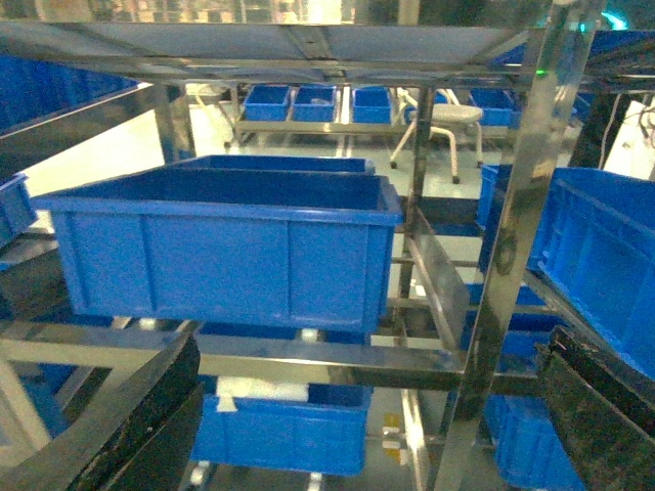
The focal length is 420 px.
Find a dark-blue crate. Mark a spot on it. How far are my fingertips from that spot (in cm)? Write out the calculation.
Where the fingertips would meet: pixel (373, 348), depth: about 10.0 cm
Dark-blue crate: pixel (282, 250), depth: about 51.4 cm
Ahead = object depth - fingertip depth = 51.4 - 10.0 = 41.4 cm
Right of the fingertips: about -7.6 cm
Down from the fingertips: about -2.9 cm
Total distance = sqrt(ahead^2 + right^2 + down^2) = sqrt(41.4^2 + (-7.6)^2 + (-2.9)^2) = 42.2 cm
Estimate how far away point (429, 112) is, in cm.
104.1
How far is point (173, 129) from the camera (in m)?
1.102
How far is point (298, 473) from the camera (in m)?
0.968
